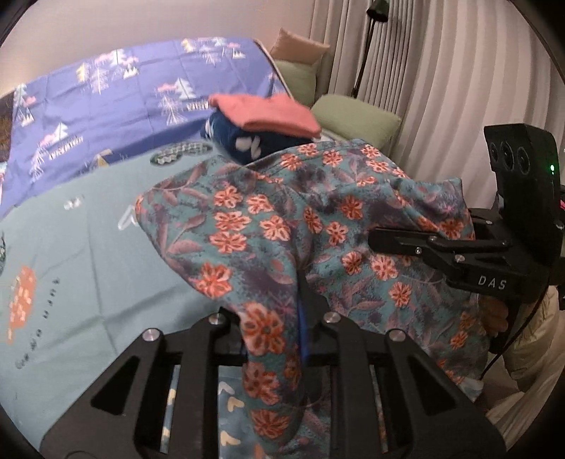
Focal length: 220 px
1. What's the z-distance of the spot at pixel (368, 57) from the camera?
96.0 centimeters, roughly.
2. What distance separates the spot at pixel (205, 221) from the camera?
Maybe 10.8 centimeters.
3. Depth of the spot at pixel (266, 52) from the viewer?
Roughly 103.0 centimeters from the viewpoint.
